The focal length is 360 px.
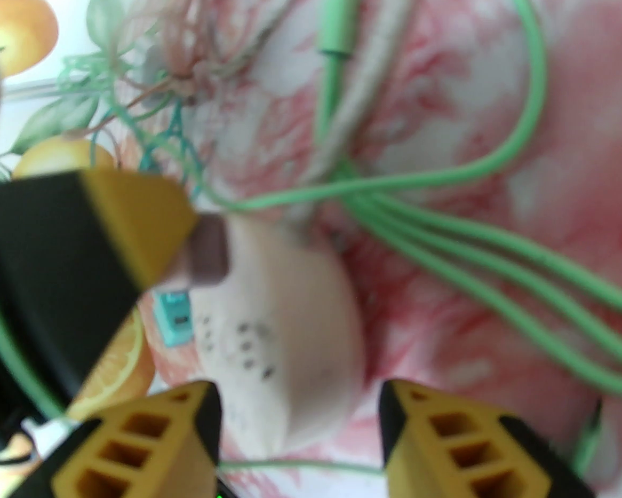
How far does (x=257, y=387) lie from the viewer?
0.351 feet

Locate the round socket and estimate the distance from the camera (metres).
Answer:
(289, 342), 0.093 metres

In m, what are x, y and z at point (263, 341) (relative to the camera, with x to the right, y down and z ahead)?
(-0.013, 0.026, 0.098)

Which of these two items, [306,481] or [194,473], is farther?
[306,481]

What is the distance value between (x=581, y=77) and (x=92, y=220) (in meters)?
0.113

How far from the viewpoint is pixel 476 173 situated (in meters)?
0.075

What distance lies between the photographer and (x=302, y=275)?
100mm

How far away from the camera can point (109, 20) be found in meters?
0.438

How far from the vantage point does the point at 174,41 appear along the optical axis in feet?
0.438

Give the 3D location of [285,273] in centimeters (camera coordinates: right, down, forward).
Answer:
(-0.7, 0.7, 9.8)

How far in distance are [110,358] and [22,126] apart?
1.704 ft

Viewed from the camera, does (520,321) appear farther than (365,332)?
No

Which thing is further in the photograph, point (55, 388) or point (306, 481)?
point (306, 481)

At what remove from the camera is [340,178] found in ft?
0.357

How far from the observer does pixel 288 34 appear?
11.9 centimetres

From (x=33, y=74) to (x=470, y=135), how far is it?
0.788 m

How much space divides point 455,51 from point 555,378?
8.3cm

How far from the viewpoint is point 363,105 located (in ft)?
0.318
